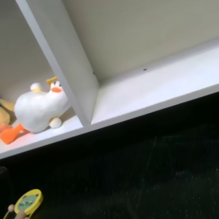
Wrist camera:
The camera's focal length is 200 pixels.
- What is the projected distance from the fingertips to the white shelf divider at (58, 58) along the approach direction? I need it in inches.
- Around 8.6 in.
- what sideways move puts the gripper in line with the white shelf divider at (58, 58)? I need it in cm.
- Left 7.3 cm.
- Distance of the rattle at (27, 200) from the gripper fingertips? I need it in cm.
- Around 31.0 cm.
